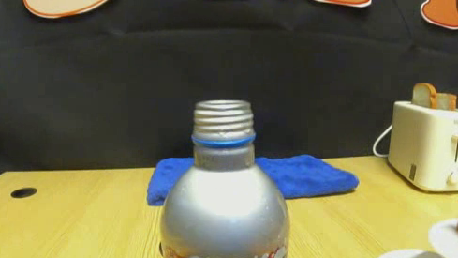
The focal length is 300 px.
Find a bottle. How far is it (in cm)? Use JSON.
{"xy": [224, 219], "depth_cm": 11.1}
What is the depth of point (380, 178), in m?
0.541
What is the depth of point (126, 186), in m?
0.522
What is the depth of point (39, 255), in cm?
29.4
